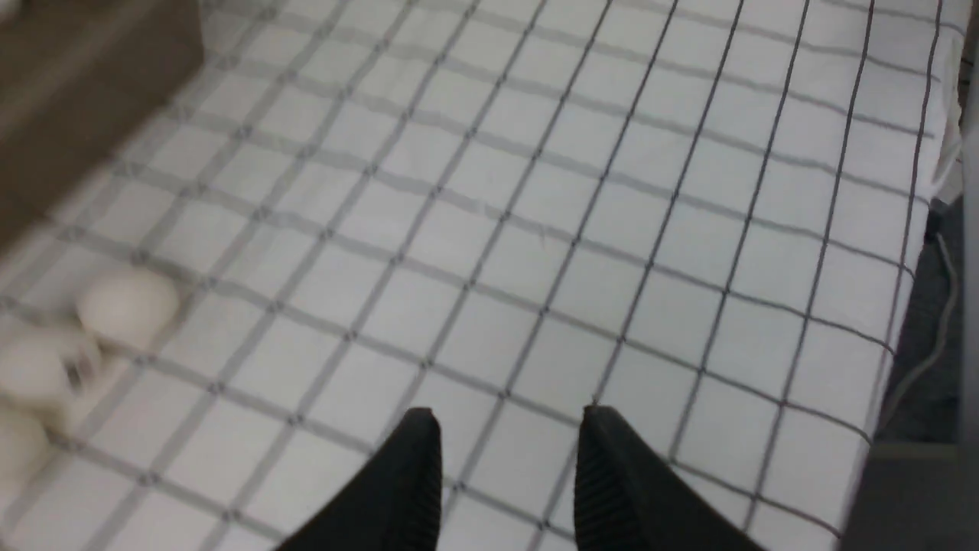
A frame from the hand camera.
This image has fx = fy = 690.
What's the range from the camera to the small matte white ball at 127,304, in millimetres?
373 mm
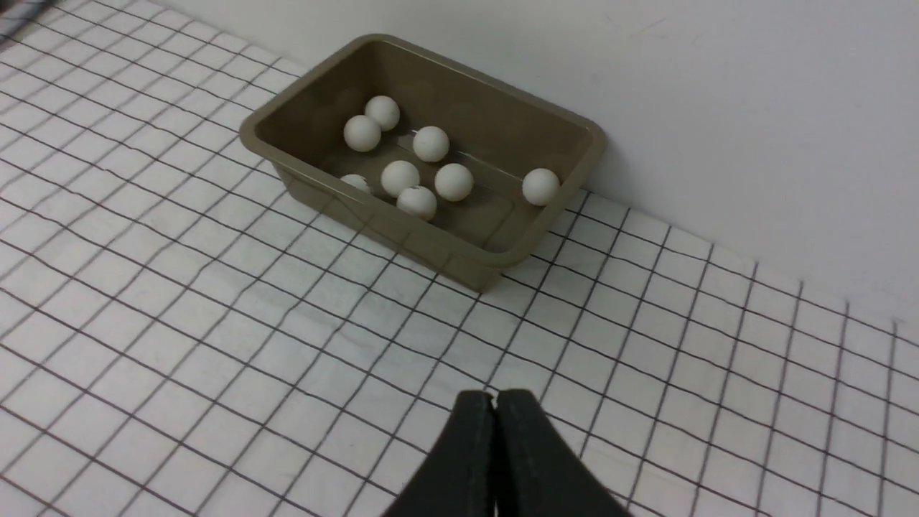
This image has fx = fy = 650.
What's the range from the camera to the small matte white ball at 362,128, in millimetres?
658 mm
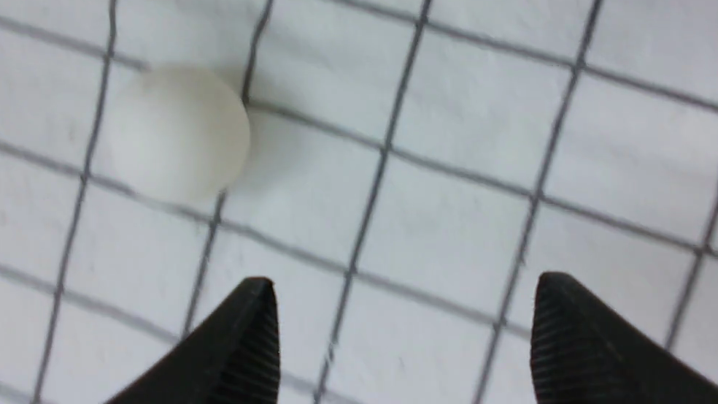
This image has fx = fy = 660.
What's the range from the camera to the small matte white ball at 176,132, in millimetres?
218 mm
